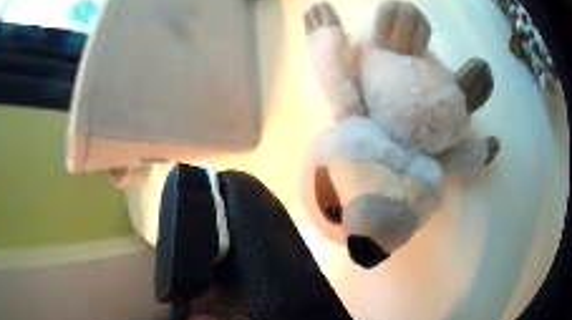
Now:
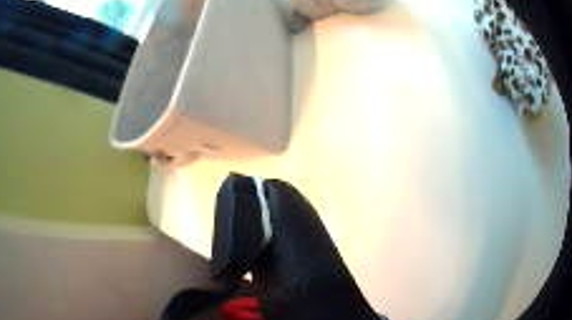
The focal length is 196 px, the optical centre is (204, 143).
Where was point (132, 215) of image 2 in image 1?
[118, 228]
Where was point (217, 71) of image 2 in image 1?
[139, 67]
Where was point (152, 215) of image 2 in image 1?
[136, 225]
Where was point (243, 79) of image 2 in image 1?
[182, 68]
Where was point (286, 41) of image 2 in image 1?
[246, 11]
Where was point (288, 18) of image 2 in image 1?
out of view
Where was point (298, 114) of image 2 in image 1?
[270, 98]
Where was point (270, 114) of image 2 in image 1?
[231, 106]
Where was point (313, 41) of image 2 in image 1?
[279, 5]
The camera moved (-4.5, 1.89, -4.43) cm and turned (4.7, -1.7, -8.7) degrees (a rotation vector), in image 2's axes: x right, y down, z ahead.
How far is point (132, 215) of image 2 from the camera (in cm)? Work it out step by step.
In image 1: (118, 228)
Lens distortion: too large to triangulate
Depth by eye ≈ 44.5 cm
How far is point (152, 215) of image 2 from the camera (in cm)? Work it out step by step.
In image 1: (136, 225)
Lens distortion: too large to triangulate
Depth by eye ≈ 45.0 cm
